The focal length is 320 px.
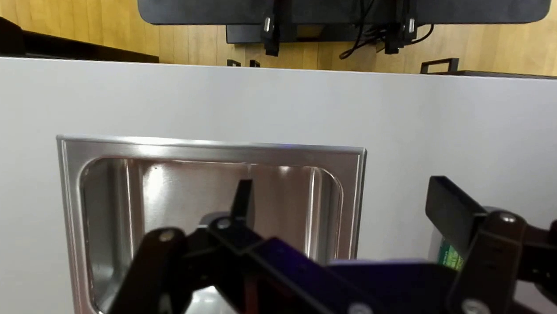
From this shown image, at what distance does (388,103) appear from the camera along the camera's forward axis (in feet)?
1.574

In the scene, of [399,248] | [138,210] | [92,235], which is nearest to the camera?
[399,248]

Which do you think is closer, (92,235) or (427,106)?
(427,106)

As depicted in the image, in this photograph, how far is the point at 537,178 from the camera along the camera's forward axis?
1.618ft

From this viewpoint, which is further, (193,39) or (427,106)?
(193,39)

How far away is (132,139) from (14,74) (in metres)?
0.199

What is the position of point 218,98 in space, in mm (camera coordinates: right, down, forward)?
(-91, -89, 487)

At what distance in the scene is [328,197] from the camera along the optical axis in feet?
1.838

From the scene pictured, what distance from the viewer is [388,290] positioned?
0.084 metres

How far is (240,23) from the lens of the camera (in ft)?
1.588

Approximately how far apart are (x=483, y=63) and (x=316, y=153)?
1.256 m

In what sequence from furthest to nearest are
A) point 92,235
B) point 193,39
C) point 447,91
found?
point 193,39 > point 92,235 > point 447,91

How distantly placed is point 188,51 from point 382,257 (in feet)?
3.847

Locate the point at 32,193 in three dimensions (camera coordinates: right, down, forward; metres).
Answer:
(-0.406, 0.060, 0.534)

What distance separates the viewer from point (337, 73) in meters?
0.472

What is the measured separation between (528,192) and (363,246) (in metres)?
0.266

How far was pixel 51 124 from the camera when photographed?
50.7 cm

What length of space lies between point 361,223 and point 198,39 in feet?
3.702

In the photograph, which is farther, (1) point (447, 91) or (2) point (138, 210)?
(2) point (138, 210)

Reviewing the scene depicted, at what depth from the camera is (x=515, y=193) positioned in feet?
1.636

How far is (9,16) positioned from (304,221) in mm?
1582

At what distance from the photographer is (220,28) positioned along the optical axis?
4.387 ft

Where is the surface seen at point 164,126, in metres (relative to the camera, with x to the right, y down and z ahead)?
(-0.176, -0.047, 0.500)
